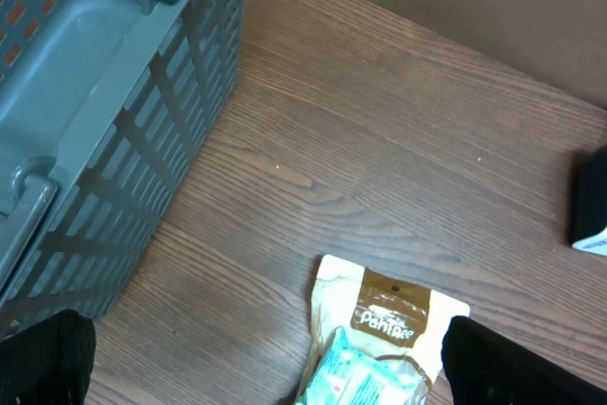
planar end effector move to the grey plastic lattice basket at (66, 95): Left: 228 millimeters, up: 0 millimeters
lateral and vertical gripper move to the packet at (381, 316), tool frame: Right: 113 millimeters, down: 179 millimeters
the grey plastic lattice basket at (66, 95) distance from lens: 419 millimeters
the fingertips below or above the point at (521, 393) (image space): Above
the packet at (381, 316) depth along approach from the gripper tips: 196 millimeters
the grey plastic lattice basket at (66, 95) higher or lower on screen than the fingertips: Higher
